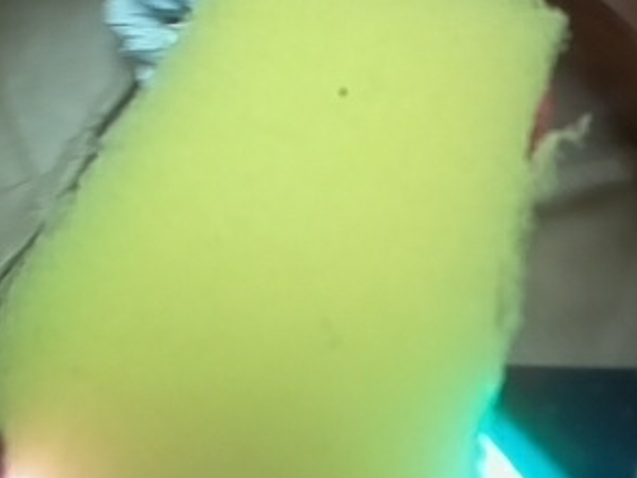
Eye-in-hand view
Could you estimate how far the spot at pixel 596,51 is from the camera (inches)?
about 6.9 inches
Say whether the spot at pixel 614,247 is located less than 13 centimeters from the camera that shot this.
no
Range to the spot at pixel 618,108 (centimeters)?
about 18.2 centimeters
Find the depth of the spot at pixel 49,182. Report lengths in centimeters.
about 18.1 centimeters
